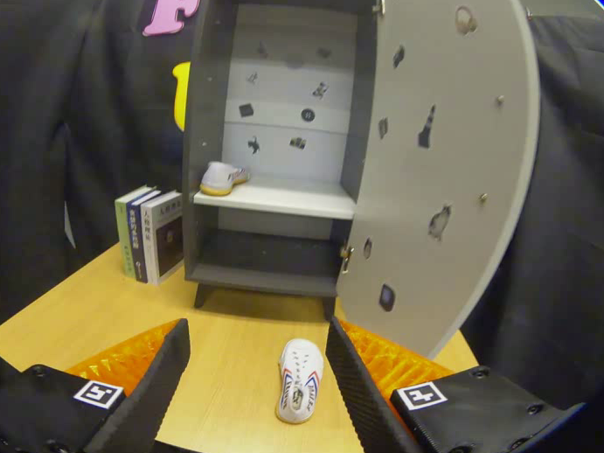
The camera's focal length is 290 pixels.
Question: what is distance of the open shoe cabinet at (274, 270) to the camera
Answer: About 64.8 cm.

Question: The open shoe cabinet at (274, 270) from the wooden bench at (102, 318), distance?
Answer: About 42.7 cm.

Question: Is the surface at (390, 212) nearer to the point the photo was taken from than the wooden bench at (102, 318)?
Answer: Yes.

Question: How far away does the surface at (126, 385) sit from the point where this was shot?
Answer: About 7.5 cm.

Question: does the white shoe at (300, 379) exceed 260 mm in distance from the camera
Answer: Yes.

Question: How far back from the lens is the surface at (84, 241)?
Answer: About 87.8 cm.

